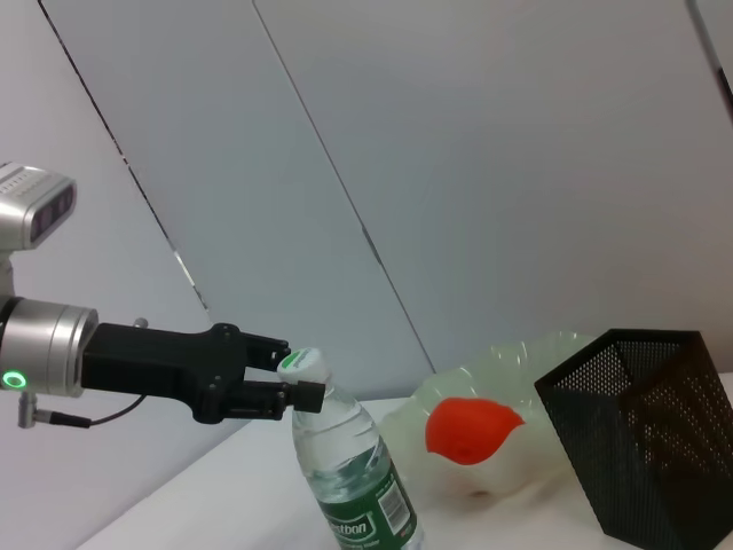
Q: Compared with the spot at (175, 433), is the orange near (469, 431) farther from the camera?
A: no
